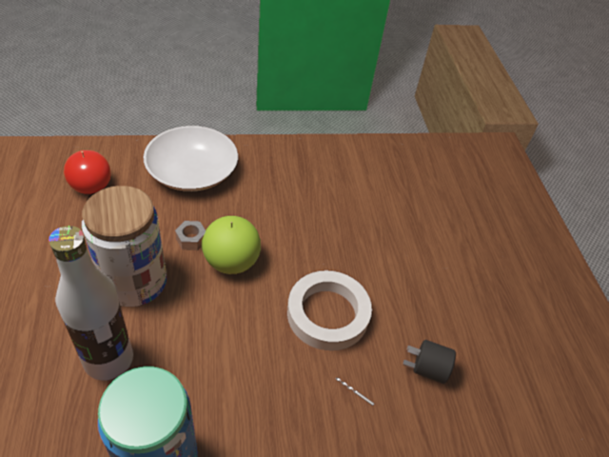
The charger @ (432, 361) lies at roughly 0.694 metres from the camera.
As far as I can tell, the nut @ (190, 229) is 0.836 metres from the camera.
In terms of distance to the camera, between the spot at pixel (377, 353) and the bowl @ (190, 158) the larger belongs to the bowl @ (190, 158).
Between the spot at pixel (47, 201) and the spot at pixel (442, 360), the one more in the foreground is the spot at pixel (442, 360).
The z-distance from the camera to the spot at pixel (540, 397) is 0.721 metres.
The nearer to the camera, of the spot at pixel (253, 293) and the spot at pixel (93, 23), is the spot at pixel (253, 293).
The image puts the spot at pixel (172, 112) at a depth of 2.128 metres.
